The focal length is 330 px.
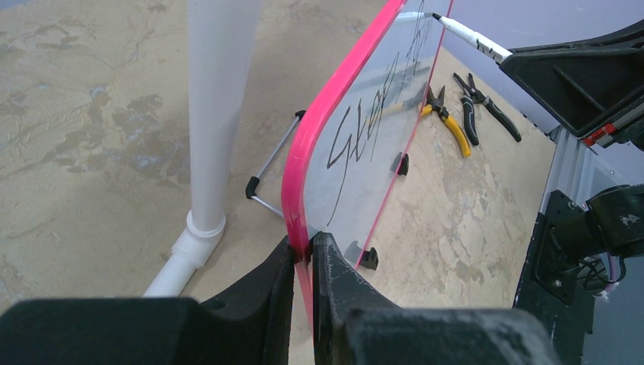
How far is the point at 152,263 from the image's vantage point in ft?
1.011

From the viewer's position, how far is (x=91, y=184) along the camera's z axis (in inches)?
12.55

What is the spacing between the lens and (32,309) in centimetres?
3.5

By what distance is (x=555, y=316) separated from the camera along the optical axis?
452 millimetres

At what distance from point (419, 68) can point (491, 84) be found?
20.74 inches

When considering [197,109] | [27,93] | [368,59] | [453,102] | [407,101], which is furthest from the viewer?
[453,102]

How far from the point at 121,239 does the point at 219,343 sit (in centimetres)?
32.4

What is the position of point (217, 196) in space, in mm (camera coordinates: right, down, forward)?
(-82, 8, 243)

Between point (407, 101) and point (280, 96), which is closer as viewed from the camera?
point (407, 101)

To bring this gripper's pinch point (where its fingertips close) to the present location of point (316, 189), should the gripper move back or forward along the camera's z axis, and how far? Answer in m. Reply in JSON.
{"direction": "back", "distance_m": 0.026}

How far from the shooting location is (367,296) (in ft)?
0.260

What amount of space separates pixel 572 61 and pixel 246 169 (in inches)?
12.62

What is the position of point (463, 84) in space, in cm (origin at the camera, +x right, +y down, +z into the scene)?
(26.2, -19.4, 62.3)

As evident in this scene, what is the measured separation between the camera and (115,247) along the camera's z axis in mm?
303

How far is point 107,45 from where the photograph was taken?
0.393m

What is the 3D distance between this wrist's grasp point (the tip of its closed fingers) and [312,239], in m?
0.015

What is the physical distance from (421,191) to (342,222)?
0.311m

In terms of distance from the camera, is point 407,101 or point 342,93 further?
point 407,101

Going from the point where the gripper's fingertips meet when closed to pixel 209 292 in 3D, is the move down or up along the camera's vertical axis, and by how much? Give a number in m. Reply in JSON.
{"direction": "down", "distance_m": 0.079}

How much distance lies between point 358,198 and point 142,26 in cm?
39.9

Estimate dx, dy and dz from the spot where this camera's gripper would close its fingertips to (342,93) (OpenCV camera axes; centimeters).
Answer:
(1.3, -5.6, -3.6)

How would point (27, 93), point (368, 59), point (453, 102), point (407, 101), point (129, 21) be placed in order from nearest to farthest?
point (368, 59) < point (407, 101) < point (27, 93) < point (129, 21) < point (453, 102)

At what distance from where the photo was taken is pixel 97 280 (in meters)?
0.287

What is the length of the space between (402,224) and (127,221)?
319 mm

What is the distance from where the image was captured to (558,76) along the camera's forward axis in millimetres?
240

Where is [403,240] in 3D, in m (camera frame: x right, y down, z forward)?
(0.100, 0.072, 0.427)

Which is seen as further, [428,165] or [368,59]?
[428,165]
